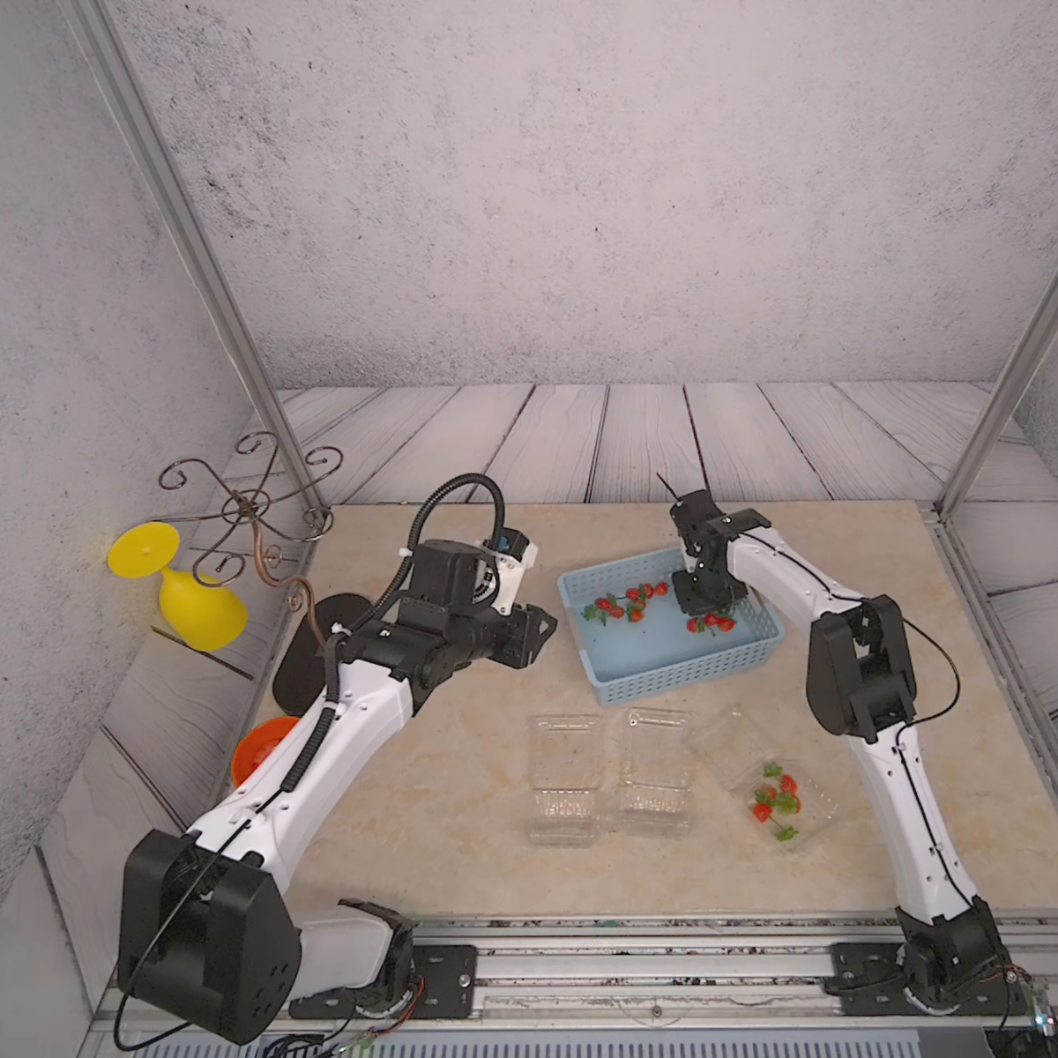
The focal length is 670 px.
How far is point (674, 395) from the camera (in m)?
1.101
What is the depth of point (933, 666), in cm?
102.6
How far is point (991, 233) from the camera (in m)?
0.900
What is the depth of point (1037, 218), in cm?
88.6
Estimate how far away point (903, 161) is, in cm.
83.5
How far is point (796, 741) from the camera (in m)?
0.944
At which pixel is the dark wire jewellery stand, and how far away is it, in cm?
(251, 502), 80.2 cm
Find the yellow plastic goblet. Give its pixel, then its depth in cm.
(202, 608), 79.3 cm
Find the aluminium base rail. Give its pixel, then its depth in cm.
(529, 965), 76.4 cm
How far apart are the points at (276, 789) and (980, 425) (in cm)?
115.4
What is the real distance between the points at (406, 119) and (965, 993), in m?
1.150
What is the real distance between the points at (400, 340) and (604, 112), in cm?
43.3
